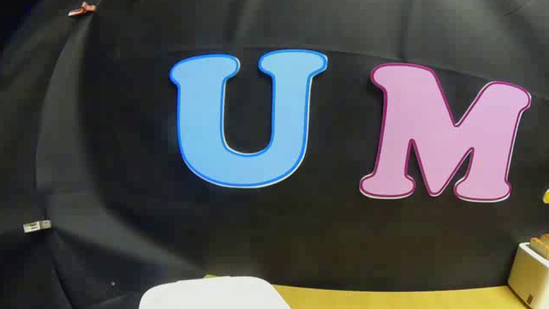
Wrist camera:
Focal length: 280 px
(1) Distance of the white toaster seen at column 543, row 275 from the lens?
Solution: 0.358 m
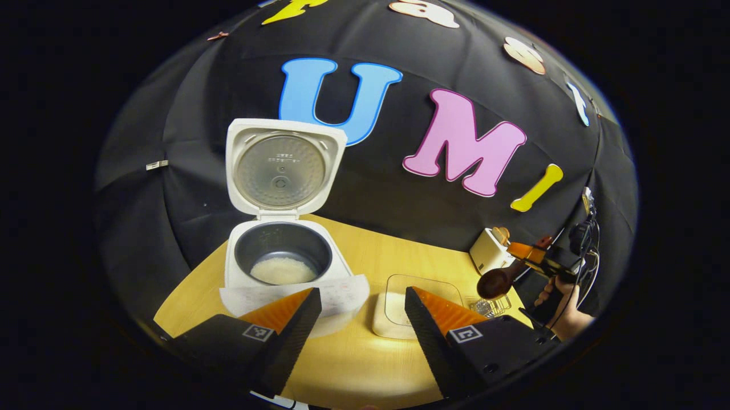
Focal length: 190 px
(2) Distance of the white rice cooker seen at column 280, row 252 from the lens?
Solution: 0.436 m
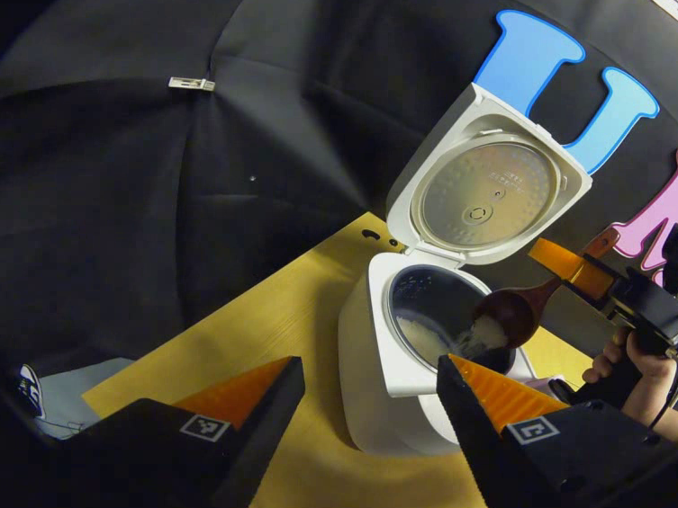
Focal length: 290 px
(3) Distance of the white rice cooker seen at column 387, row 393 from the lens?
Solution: 0.215 m
